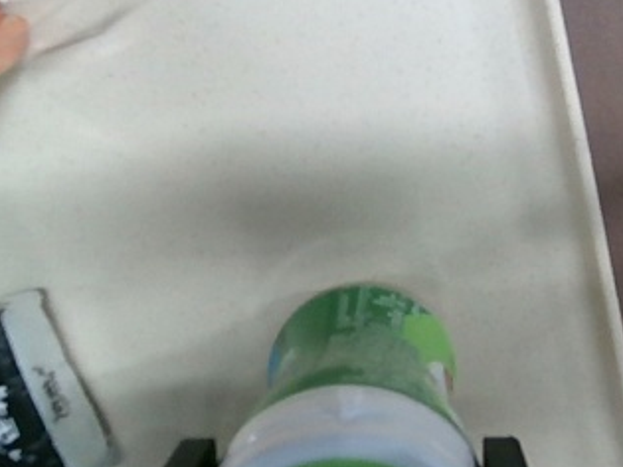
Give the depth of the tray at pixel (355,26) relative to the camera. Around 0.197 m.
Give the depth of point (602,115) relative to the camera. Around 0.199 m.
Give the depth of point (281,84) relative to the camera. Around 0.203 m.
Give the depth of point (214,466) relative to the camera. Around 0.148 m.
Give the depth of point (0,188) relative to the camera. Around 0.217 m.
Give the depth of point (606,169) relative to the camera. Around 0.202 m.
